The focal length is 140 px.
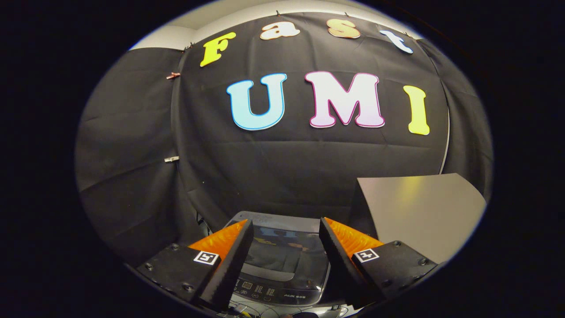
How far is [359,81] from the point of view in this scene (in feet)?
1.591

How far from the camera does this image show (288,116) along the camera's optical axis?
61.5 cm

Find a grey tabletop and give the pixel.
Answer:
(423,212)

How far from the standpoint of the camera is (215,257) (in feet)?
0.203

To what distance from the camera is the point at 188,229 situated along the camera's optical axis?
82.3 cm

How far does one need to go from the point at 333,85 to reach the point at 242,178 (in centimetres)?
71.6

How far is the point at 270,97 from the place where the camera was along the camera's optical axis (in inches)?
23.82

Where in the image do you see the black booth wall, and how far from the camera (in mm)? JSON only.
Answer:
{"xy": [273, 176], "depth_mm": 713}

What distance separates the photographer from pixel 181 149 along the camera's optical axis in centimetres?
76.3

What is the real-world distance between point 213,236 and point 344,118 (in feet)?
2.076

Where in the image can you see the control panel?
[273,291]

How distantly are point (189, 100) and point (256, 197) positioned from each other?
85.0 cm

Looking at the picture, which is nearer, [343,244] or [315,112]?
[343,244]

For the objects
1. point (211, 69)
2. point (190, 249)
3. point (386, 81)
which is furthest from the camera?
point (211, 69)

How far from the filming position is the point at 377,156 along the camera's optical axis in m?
0.567

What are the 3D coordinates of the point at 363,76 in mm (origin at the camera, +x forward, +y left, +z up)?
(471, -360, 453)

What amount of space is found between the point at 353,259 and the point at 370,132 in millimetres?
629

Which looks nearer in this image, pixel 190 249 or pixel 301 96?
pixel 190 249

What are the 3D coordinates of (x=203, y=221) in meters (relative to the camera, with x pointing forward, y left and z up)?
(0.949, 0.712, -0.596)

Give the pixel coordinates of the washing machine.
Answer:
(282, 256)

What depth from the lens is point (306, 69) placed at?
524 mm
